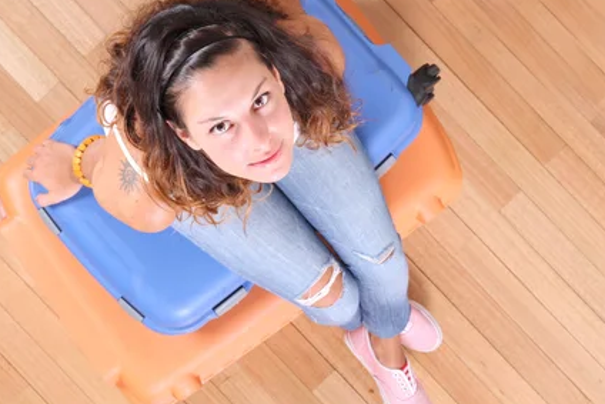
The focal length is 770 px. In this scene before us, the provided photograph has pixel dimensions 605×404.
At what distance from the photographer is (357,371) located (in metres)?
1.57

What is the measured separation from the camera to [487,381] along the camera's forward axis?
157cm

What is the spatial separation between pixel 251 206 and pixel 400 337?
0.54 metres

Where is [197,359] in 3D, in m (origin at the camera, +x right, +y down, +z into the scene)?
(-0.18, 0.27, 1.34)

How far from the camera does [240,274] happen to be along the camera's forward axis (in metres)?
1.21

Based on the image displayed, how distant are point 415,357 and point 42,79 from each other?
97 centimetres

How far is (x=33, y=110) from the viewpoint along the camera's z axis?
1.62 meters

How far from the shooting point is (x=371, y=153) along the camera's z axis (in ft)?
4.08

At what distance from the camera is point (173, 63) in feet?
2.75

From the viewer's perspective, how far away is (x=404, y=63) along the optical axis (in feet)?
4.29

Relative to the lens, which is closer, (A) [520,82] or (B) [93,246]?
(B) [93,246]

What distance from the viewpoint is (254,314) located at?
4.36 ft

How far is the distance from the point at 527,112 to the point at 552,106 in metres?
0.06

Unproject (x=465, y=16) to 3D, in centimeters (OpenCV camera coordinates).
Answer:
(35, -39, 161)

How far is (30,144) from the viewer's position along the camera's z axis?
138 cm

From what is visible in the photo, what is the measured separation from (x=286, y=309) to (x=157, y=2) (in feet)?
2.03

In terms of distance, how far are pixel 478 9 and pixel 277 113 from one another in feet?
2.90

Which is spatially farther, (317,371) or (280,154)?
(317,371)

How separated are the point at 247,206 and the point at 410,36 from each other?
2.30 ft

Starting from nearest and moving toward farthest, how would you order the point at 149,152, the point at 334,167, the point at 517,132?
the point at 149,152
the point at 334,167
the point at 517,132

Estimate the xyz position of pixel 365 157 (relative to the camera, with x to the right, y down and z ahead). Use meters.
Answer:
(0.10, -0.07, 1.18)

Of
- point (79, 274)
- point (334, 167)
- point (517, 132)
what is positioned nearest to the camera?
point (334, 167)

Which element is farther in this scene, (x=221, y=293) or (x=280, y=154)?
(x=221, y=293)
